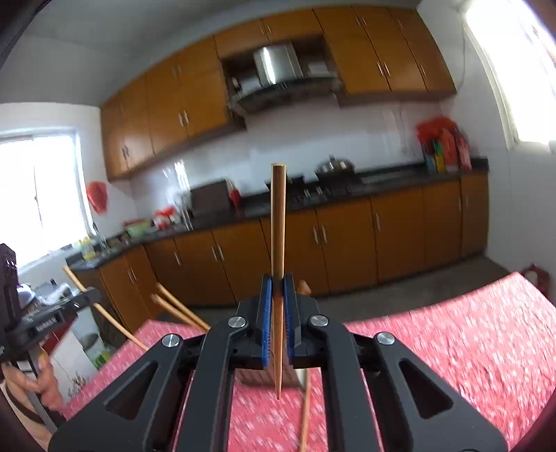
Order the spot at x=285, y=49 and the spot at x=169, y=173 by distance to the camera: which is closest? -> the spot at x=285, y=49
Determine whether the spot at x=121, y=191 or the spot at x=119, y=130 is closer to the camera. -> the spot at x=119, y=130
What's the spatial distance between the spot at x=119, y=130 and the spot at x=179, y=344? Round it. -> 2.6 metres
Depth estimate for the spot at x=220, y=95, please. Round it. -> 1.5 metres
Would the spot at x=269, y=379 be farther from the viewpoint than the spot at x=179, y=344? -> yep
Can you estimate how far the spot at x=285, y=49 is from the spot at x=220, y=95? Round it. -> 0.7 metres
